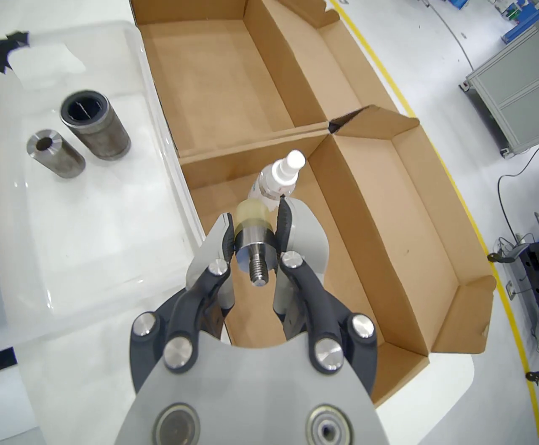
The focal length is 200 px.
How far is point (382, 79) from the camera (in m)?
1.45
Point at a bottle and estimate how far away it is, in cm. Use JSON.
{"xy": [278, 178], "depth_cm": 18.5}
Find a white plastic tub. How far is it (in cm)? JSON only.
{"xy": [107, 238], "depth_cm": 23.9}
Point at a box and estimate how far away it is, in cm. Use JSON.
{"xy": [409, 263], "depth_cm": 27.0}
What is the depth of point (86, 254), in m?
0.23
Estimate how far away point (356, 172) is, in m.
0.27
